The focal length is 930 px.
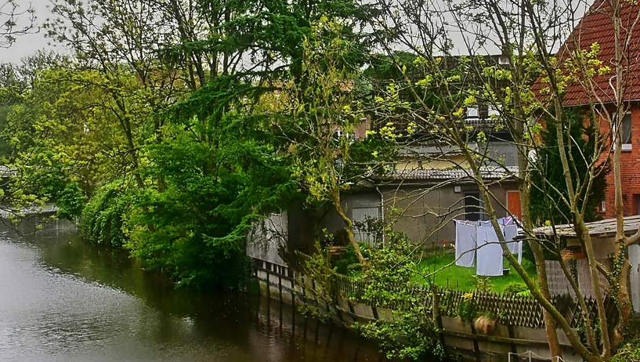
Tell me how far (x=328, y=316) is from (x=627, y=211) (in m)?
8.25

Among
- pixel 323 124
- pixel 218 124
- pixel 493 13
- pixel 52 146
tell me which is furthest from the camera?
pixel 52 146

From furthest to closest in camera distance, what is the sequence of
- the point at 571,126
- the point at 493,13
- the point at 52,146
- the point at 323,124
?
the point at 52,146, the point at 323,124, the point at 571,126, the point at 493,13

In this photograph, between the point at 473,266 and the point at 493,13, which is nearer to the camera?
the point at 493,13

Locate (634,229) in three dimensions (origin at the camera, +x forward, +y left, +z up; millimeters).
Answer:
(15665, -5437, -846)

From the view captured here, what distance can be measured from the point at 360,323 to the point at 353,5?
8.34 metres

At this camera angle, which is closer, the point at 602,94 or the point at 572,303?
the point at 572,303

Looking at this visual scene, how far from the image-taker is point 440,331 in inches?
761

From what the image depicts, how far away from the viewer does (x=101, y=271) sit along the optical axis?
120ft

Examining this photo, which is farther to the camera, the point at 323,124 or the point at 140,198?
the point at 140,198

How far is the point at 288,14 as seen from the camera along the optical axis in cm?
2492

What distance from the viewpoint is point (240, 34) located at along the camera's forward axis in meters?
25.8

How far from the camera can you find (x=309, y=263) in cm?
2473

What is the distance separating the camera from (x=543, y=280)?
50.3 feet

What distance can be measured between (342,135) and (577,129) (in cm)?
579

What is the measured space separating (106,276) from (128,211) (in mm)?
3867

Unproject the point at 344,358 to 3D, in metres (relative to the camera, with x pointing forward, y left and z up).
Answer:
(21.33, -0.58, -4.06)

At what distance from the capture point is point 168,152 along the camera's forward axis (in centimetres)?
2867

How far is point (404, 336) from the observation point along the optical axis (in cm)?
1988

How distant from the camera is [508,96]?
16.3m

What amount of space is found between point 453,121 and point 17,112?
4921 centimetres

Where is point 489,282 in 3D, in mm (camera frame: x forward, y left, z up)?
(22150, -4109, -2443)

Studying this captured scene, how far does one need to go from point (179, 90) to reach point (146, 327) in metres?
11.4
